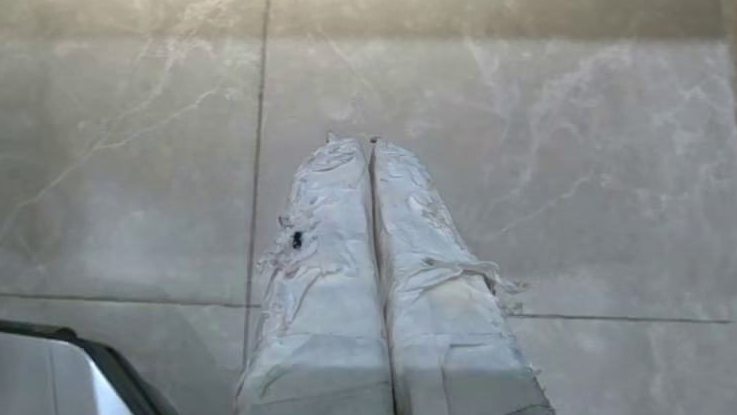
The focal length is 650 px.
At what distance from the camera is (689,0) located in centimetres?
83.0

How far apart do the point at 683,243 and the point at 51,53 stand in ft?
2.58

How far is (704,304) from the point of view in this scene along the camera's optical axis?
2.407 feet

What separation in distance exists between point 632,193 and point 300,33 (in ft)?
1.42

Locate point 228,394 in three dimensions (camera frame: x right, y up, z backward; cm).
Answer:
(-15.3, -20.4, -69.6)

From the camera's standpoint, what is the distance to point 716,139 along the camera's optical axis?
783 millimetres

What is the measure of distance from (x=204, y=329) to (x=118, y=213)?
0.17m

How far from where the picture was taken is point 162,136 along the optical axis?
76.2 cm

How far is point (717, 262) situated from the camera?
2.446ft

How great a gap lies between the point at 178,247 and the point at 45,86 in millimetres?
273

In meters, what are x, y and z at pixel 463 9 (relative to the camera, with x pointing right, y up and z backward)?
(0.116, 0.246, -0.815)

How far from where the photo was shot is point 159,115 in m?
0.77

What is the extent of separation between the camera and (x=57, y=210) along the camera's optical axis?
73.5 centimetres

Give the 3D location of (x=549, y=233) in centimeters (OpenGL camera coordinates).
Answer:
(20.1, -2.9, -74.7)

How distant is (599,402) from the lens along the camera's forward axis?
27.79 inches

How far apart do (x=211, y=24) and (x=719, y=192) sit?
0.63m

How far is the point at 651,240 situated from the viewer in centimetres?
74.9

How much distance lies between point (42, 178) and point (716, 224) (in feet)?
2.56
